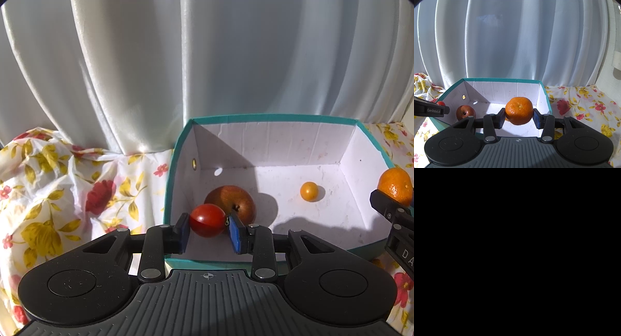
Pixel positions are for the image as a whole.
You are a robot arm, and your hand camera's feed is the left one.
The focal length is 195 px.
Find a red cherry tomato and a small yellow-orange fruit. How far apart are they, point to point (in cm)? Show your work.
Red cherry tomato: pixel (208, 220), depth: about 13.6 cm
Small yellow-orange fruit: pixel (309, 191), depth: about 26.4 cm
Gap in the image plane: about 15.3 cm
Depth gap = 26.4 - 13.6 = 12.8 cm
Distance = sqrt(gap in the image plane^2 + depth gap^2) = sqrt(15.3^2 + 12.8^2) = 19.9 cm
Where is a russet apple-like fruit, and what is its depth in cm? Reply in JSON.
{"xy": [230, 202], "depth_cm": 23.2}
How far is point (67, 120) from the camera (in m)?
0.314
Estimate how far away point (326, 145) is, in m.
0.292
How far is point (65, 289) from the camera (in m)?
0.042
